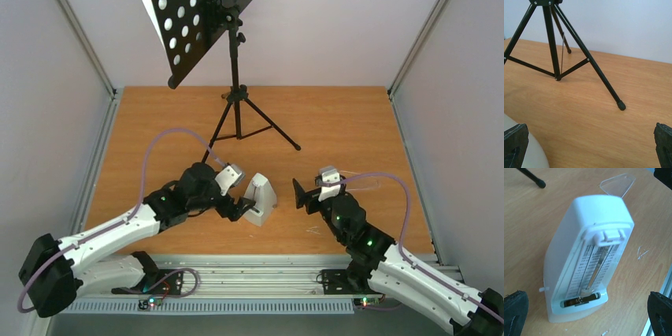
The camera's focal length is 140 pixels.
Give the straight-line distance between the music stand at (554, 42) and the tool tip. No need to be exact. 32cm.
